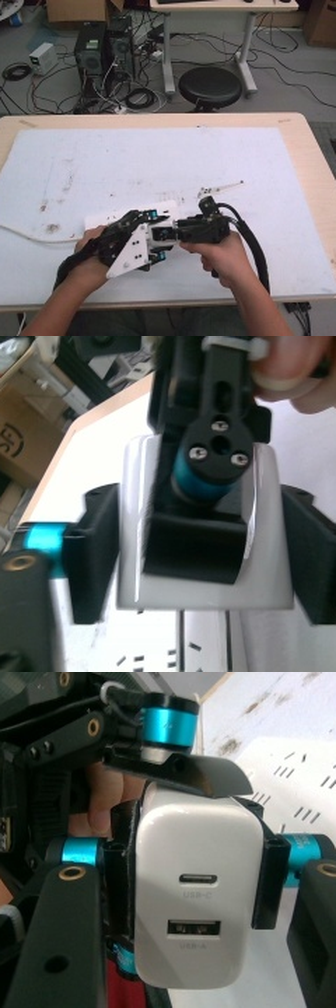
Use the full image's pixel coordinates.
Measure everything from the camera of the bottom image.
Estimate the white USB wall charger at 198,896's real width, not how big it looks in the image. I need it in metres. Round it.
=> My estimate is 0.03 m.
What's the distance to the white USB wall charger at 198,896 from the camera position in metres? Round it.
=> Around 0.09 m.
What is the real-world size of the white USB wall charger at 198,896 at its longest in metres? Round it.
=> 0.06 m, roughly.
